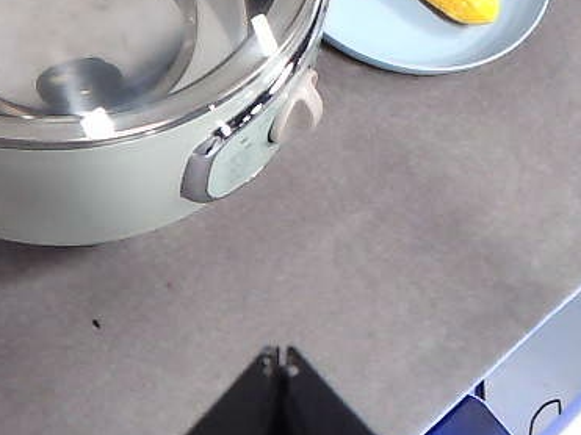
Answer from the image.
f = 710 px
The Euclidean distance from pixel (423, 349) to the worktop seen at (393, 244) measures 0.06 m.
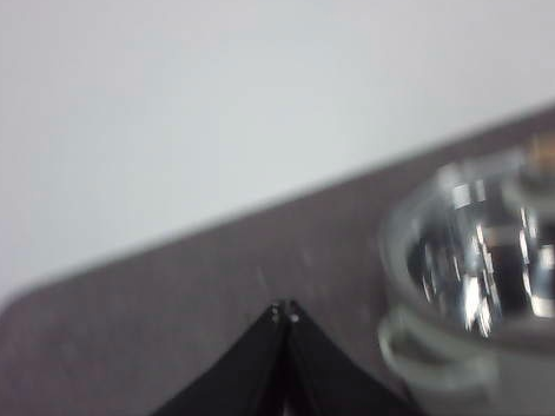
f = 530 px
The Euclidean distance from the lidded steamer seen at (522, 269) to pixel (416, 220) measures 0.10 m.
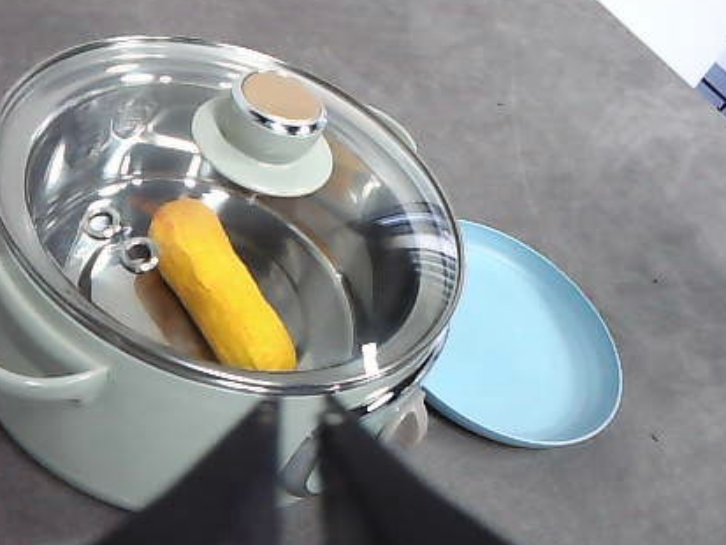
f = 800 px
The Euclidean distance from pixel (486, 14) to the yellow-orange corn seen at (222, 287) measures 0.68 m.
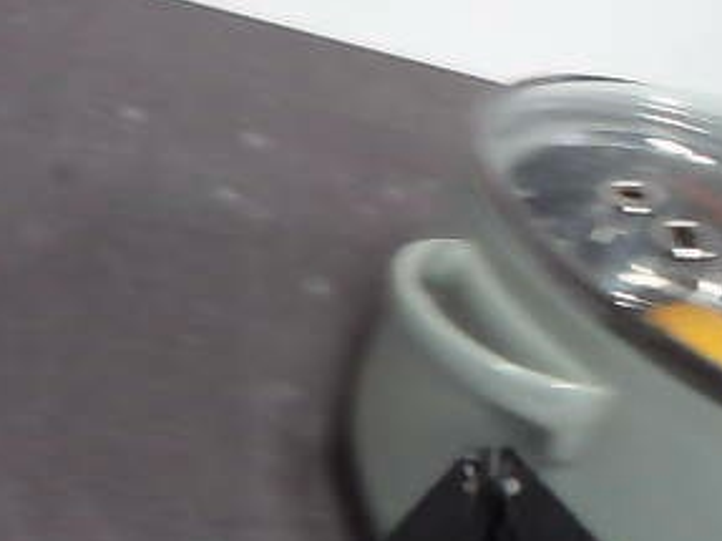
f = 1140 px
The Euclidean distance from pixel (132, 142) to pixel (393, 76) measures 0.24 m.
